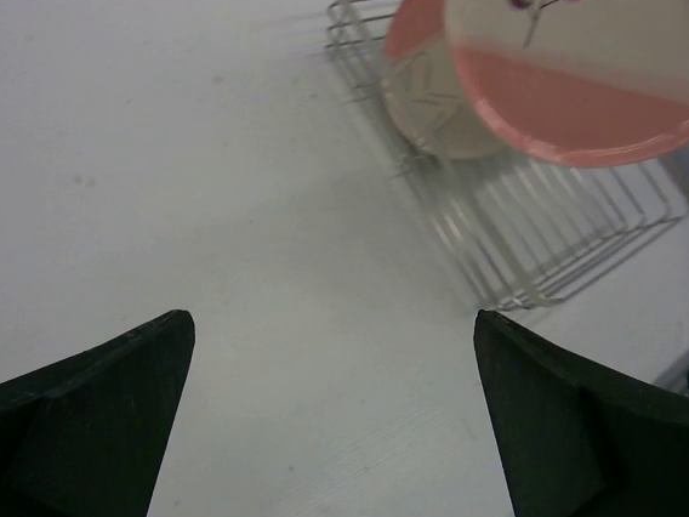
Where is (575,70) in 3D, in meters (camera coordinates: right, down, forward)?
(0.151, -0.123, 0.309)

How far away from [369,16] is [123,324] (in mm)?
499

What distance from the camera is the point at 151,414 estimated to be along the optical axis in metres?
0.119

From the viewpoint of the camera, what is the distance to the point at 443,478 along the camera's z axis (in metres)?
0.429

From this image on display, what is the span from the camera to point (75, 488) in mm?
87

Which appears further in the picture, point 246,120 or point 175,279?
point 246,120

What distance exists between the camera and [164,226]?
0.435 m

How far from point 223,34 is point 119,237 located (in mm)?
275

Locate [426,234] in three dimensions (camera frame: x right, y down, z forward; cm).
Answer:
(9.1, -2.6, 52.8)

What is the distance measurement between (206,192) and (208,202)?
0.034 feet

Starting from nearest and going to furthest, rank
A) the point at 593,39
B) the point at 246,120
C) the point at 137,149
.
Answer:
the point at 593,39, the point at 137,149, the point at 246,120

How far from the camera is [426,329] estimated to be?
19.02 inches

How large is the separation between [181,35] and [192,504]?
0.469 meters

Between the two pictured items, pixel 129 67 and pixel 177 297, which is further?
pixel 129 67

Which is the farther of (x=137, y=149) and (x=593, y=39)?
(x=137, y=149)

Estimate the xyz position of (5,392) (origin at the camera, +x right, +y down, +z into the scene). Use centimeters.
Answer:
(-6.1, 2.4, 8.4)

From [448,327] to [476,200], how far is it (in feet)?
0.556

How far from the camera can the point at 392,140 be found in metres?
0.566

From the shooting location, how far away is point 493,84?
32.4cm

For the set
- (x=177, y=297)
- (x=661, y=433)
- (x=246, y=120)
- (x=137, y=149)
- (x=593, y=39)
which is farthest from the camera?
(x=246, y=120)

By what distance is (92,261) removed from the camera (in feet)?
1.320

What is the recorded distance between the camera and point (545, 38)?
0.306 meters

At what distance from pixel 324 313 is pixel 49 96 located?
33.0 centimetres
